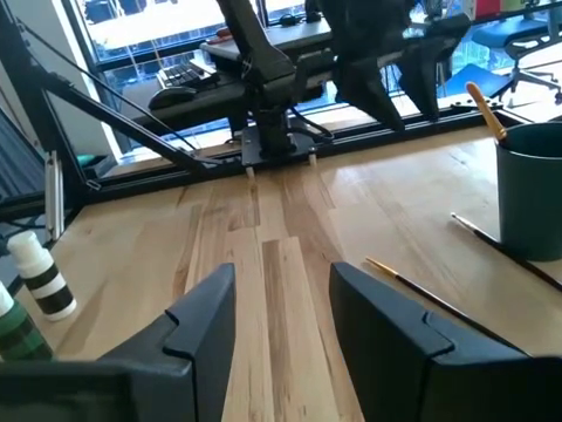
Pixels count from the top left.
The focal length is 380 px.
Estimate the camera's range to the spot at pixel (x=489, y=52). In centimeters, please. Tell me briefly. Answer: The camera sees the spot at pixel (x=489, y=52) at a depth of 324.3 cm.
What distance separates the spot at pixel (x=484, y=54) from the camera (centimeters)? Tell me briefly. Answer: Looking through the camera, the spot at pixel (x=484, y=54) is about 329.6 cm away.
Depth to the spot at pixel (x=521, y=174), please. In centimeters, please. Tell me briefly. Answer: The camera is separated from the spot at pixel (x=521, y=174) by 32.4 cm.
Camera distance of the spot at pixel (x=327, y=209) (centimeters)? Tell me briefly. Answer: Along the camera's viewing axis, the spot at pixel (x=327, y=209) is 50.4 cm out.
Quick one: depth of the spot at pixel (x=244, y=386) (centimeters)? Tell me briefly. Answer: In camera coordinates, the spot at pixel (x=244, y=386) has a depth of 29.2 cm.
